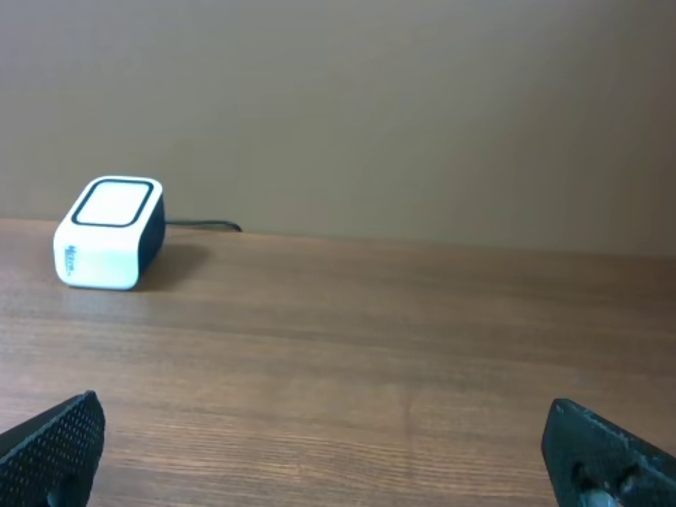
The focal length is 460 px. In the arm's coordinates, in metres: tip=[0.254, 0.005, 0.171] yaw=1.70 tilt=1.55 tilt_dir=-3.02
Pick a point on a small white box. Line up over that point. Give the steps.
Small white box: pixel (110, 233)
Where the gripper would land: below the picture
Error right in the picture ≈ -0.215 m
Error up in the picture ≈ 0.360 m
Picture right, in the arm's axes = (cos(yaw), sin(yaw)) = (cos(1.70), sin(1.70)) = (-0.129, 0.992)
Picture up, in the arm's axes = (-sin(yaw), cos(yaw)) = (-0.992, -0.129)
Move = error right × picture right + error up × picture up = -0.215 × (-0.129, 0.992) + 0.360 × (-0.992, -0.129) = (-0.329, -0.260) m
New position = tip + move = (0.254, 0.005) + (-0.329, -0.260) = (-0.075, -0.255) m
Distance to move = √((-0.329)² + (-0.260)²) = 0.419 m
Lined up to begin with (within 0.02 m)? 0.419 ≥ 0.02, so no
